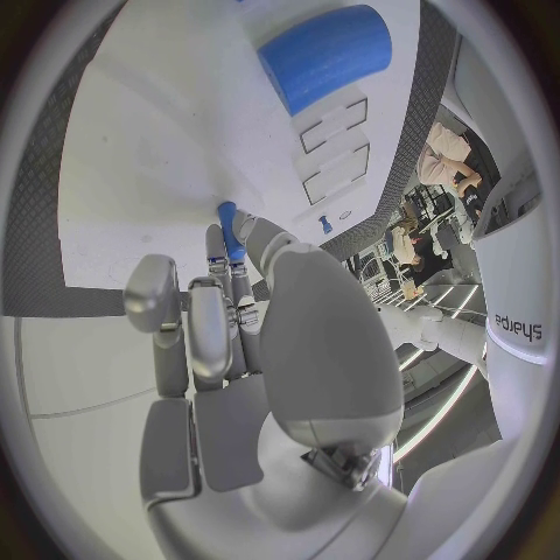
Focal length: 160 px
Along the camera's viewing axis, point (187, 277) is 22.9 cm out.
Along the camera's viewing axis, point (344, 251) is 49.8 cm out.
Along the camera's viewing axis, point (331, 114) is 8.4 cm out.
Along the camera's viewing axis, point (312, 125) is 9.0 cm out.
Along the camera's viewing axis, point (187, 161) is 8.7 cm out.
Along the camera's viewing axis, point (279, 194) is 15.4 cm out.
